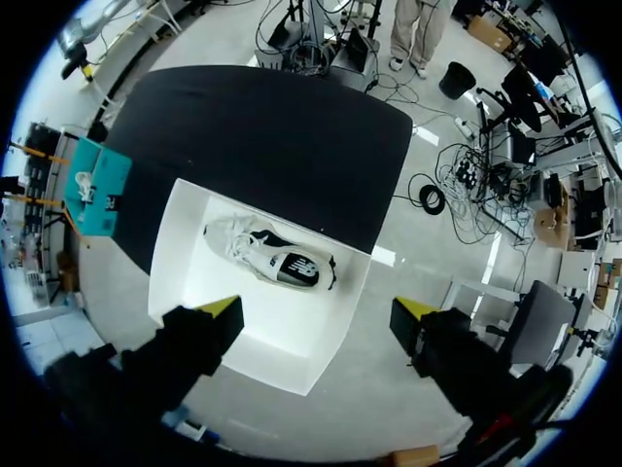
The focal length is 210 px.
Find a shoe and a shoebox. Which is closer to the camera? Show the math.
Shoe: pixel (247, 240), depth ≈ 37.5 cm
Shoebox: pixel (294, 331), depth ≈ 44.2 cm
Compare the depths: 37.5 < 44.2
Closer: shoe
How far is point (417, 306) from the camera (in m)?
0.092
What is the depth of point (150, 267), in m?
0.458
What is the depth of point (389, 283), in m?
1.189
